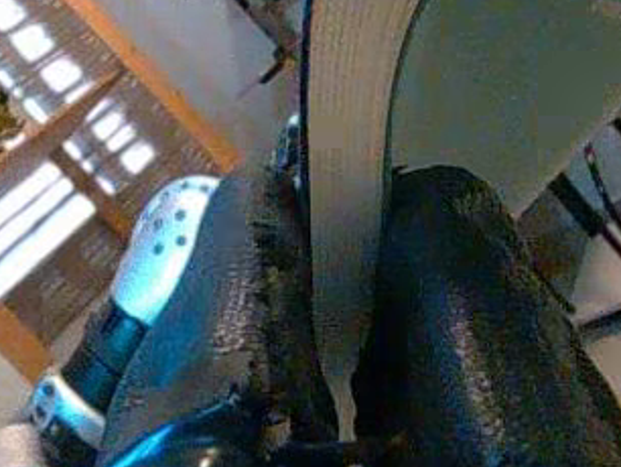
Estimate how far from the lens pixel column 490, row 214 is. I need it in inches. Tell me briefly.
Estimated at 3.0 inches.

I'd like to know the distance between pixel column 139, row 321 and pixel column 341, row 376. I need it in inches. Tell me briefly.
Looks like 11.3 inches.

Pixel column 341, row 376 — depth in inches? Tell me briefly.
3.2 inches, roughly.

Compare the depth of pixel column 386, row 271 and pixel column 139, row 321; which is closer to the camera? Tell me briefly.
Pixel column 386, row 271 is the nearer one.

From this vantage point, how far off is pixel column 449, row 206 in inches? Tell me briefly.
Roughly 3.0 inches from the viewpoint.

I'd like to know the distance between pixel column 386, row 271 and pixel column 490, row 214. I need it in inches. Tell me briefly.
Straight line: 0.4 inches.

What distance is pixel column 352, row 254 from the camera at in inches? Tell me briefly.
Close to 3.0 inches.

